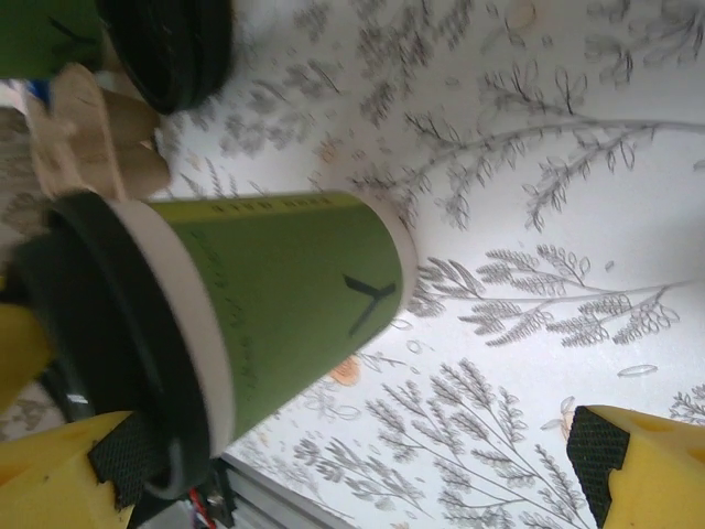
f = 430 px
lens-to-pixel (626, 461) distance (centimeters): 7.6
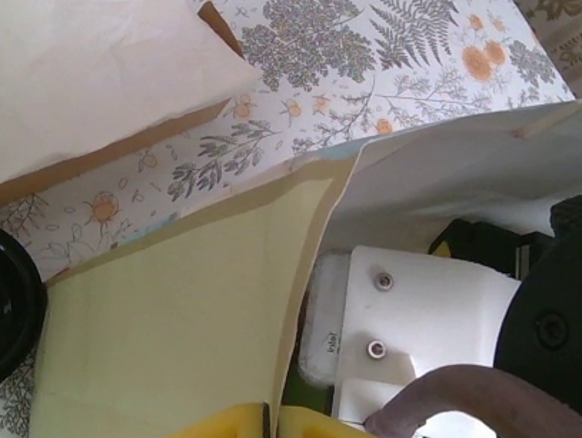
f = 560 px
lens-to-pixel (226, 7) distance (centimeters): 45.2
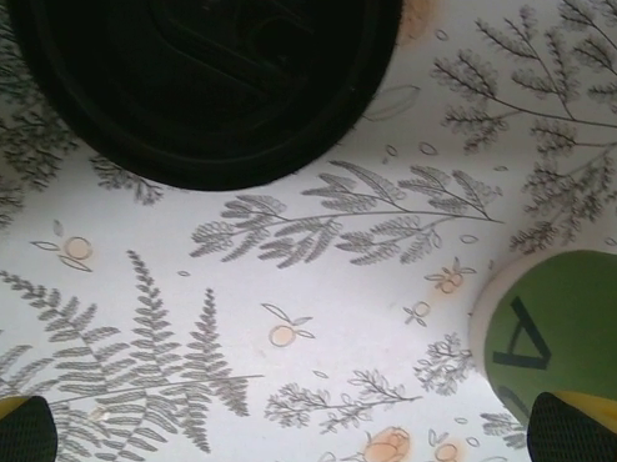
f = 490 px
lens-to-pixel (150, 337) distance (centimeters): 15.9
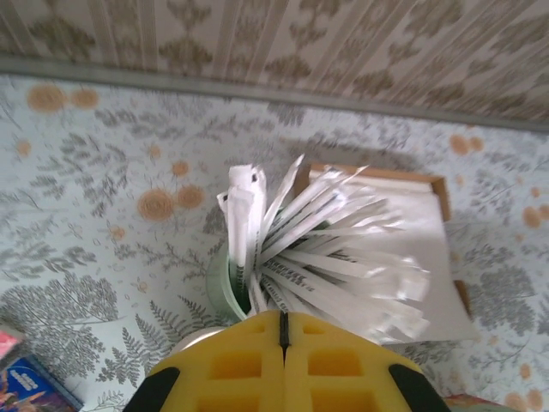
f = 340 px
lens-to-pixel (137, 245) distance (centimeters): 38.0
